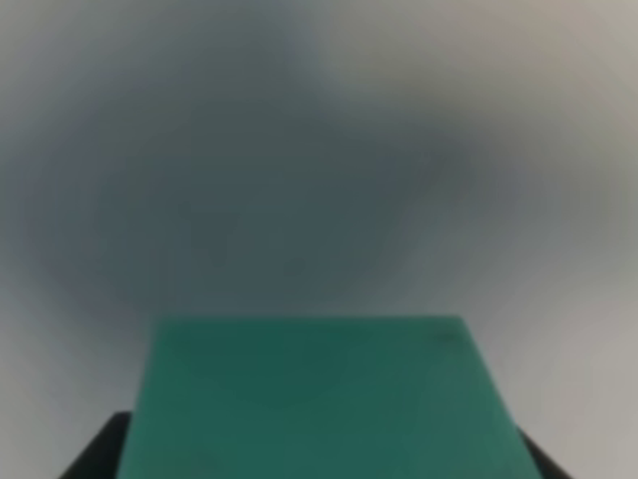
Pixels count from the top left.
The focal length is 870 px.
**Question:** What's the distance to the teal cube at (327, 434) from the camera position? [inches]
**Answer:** 3.8 inches.

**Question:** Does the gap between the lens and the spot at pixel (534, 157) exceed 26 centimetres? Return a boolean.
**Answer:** False

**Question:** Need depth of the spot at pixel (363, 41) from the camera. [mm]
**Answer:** 130 millimetres.

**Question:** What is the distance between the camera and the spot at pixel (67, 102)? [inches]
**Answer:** 5.1 inches.

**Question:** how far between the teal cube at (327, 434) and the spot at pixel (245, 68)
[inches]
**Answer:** 2.3 inches.

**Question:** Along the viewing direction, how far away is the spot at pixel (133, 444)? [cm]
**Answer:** 9.2 centimetres.

